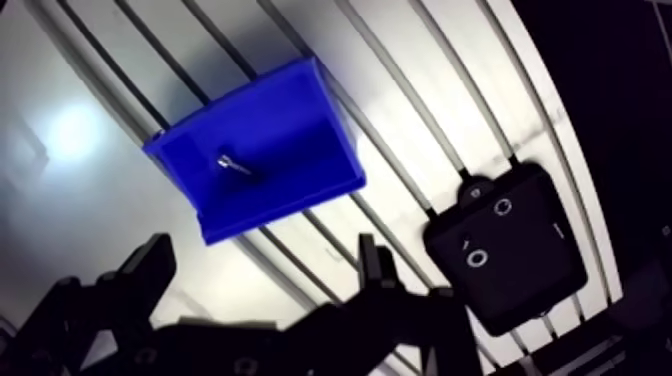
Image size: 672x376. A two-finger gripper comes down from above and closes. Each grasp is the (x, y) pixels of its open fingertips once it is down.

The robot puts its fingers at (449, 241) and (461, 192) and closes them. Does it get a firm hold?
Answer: No

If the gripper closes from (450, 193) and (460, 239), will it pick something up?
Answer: No

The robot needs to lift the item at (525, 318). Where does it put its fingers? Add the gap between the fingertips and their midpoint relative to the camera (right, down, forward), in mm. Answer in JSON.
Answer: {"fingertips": [[556, 232], [576, 219]], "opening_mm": 28, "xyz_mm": [262, 31, 370]}

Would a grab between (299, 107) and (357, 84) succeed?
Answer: Yes

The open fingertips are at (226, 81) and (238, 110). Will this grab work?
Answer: Yes

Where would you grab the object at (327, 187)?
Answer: [[267, 169], [303, 218]]

